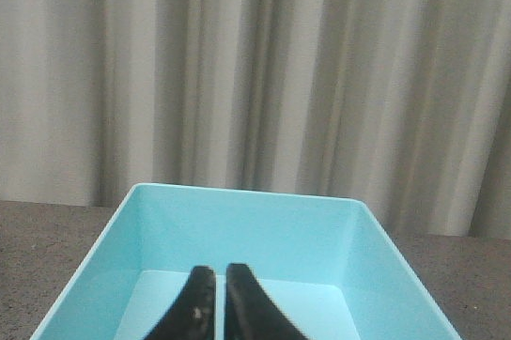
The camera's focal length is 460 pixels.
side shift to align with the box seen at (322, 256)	116 mm right
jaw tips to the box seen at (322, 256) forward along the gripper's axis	343 mm
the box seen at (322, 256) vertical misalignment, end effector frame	172 mm down
